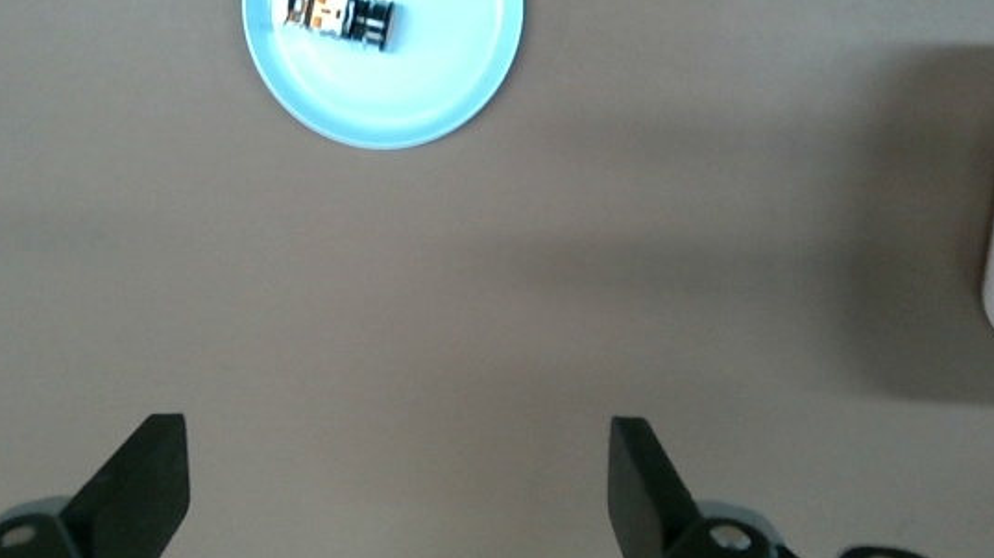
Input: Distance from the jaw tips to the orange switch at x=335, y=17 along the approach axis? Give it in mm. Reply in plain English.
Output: The approach depth from the fingertips to the orange switch at x=335, y=17 is about 302 mm.
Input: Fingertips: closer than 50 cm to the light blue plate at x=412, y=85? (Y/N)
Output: Y
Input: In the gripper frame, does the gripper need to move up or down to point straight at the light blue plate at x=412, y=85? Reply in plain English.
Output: For pointing at the light blue plate at x=412, y=85, the required vertical shift in the tool frame is up.
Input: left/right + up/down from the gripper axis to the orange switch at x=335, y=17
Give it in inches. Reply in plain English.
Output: The alignment correction needed for the orange switch at x=335, y=17 in gripper coordinates is 2.3 in left and 5.6 in up.
